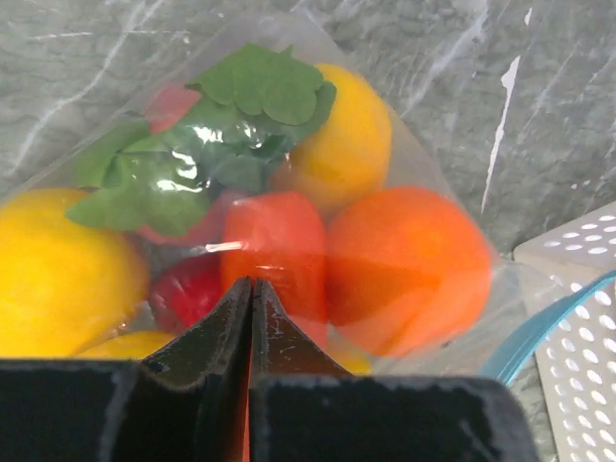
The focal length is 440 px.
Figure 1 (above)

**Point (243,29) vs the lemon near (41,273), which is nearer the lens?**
the lemon near (41,273)

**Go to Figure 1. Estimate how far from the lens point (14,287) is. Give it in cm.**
15.2 centimeters

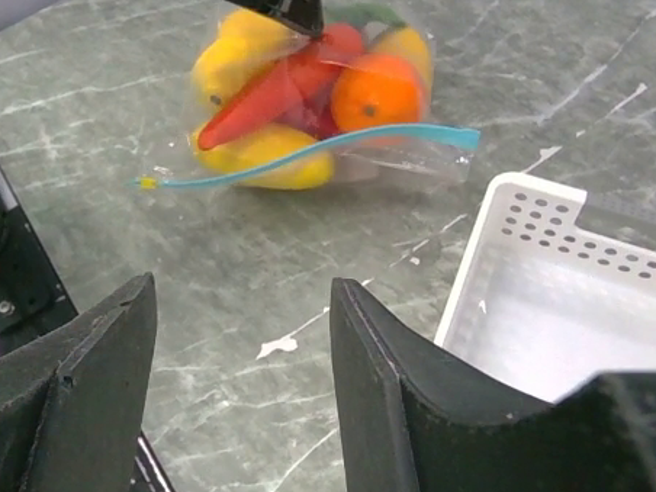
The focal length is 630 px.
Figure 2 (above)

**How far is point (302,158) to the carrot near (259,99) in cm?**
6.0 centimeters

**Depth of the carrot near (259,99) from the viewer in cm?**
50.8 centimeters

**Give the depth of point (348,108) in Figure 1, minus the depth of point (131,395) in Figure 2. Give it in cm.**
6.0 centimeters

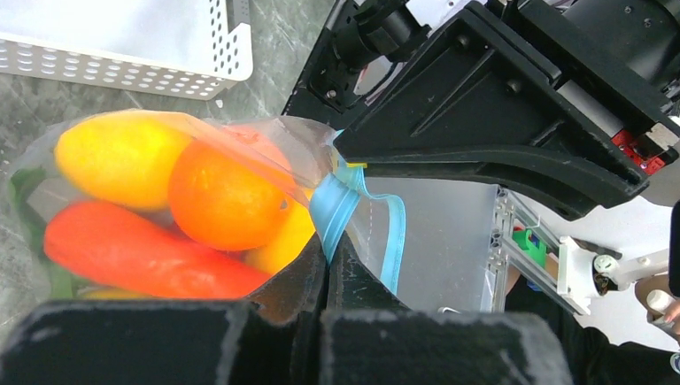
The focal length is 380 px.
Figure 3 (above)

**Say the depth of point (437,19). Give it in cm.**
45.9 centimeters

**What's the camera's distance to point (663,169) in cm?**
15.1 centimeters

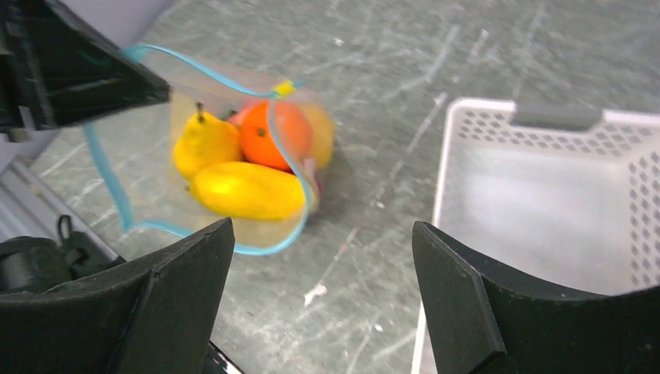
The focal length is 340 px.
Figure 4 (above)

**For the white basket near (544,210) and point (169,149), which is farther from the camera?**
point (169,149)

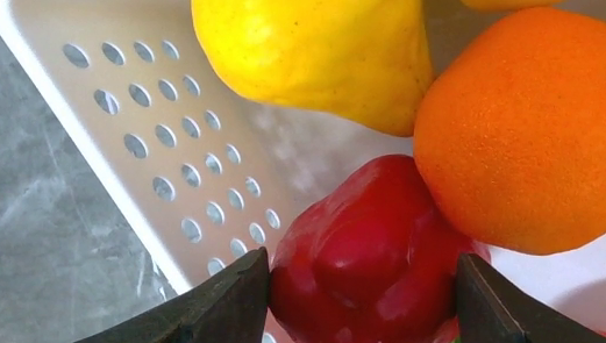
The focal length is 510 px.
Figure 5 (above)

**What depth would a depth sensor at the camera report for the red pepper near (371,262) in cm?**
13.2 centimeters

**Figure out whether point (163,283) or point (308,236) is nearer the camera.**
point (308,236)

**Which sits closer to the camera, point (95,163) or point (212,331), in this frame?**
point (212,331)

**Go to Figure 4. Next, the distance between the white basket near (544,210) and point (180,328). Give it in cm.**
40.1 centimeters

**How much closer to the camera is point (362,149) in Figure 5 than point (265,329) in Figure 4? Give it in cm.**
19.4 centimeters

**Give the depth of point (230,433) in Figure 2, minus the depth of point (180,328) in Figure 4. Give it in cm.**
37.2 centimeters

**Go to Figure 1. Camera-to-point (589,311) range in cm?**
25.4 centimeters

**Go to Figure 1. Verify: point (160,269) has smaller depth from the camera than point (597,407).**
yes

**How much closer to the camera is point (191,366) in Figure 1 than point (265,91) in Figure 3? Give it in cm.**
42.0 centimeters

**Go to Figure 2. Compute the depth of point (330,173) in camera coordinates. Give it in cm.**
55.0 centimeters

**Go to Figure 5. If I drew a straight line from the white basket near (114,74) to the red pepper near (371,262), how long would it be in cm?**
9.7 centimeters

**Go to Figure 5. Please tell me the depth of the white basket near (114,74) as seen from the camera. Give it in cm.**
16.5 centimeters

